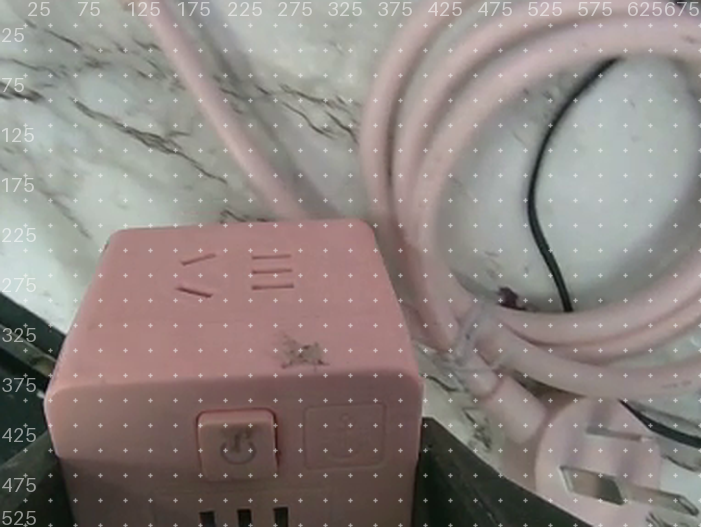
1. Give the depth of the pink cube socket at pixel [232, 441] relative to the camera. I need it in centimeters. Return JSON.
{"estimate_cm": 10.9}
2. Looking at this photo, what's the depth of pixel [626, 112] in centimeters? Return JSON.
{"estimate_cm": 16.1}
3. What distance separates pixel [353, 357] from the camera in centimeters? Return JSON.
{"estimate_cm": 11.1}
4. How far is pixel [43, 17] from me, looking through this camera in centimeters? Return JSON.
{"estimate_cm": 18.8}
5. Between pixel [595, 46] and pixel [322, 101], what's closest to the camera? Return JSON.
{"estimate": "pixel [595, 46]"}
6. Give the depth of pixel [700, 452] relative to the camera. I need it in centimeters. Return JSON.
{"estimate_cm": 18.9}
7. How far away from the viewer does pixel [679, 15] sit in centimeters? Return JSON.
{"estimate_cm": 14.6}
